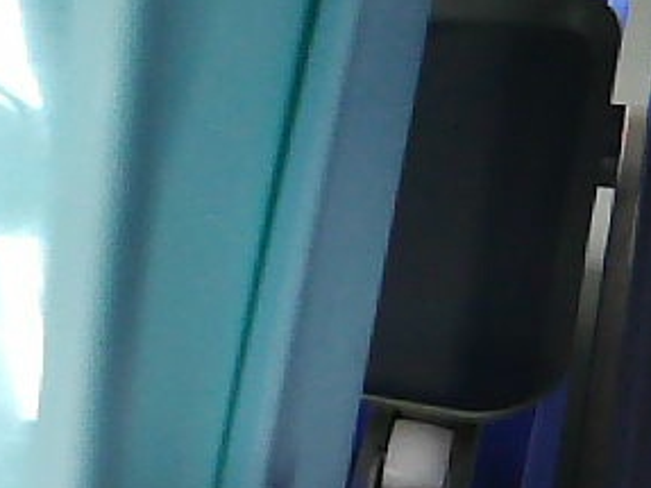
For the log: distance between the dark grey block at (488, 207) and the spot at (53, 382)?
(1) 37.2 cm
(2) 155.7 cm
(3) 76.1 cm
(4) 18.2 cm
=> 1
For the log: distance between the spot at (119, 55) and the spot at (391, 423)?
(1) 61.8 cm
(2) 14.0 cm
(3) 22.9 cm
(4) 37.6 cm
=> 4
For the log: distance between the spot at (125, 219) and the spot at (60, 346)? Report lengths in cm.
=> 0.9 cm
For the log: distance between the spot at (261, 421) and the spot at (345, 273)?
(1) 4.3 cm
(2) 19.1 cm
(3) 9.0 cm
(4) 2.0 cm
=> 1
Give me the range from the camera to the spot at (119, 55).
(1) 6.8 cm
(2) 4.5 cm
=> 1
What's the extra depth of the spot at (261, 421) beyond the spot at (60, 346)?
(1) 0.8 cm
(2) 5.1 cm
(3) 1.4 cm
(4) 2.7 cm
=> 4
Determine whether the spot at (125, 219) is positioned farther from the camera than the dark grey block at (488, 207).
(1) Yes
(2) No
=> 2
